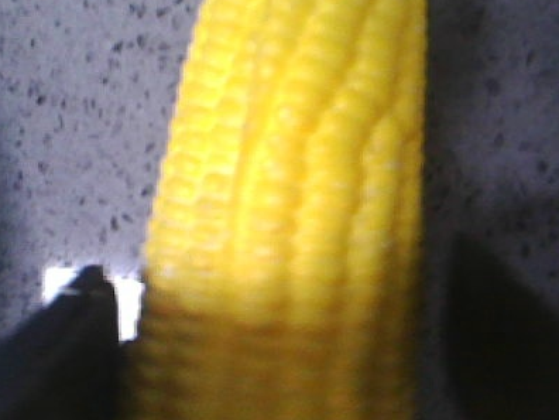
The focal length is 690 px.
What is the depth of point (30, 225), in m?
0.161
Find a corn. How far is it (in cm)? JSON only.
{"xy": [271, 362], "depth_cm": 10.2}
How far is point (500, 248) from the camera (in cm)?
14.1
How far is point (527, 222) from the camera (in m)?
0.141
